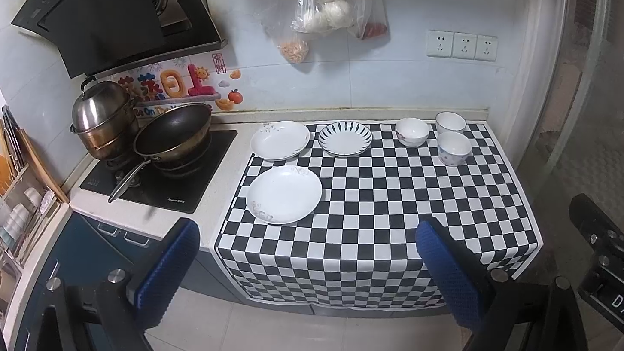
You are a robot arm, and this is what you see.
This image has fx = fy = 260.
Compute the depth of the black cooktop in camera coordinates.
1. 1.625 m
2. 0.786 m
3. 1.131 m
2
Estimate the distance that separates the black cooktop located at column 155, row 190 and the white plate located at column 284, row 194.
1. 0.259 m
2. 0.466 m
2
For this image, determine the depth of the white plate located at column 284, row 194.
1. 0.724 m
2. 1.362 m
1
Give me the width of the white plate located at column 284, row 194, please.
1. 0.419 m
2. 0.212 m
2
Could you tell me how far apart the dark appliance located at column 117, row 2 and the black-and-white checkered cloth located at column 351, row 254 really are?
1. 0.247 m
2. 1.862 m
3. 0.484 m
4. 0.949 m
4
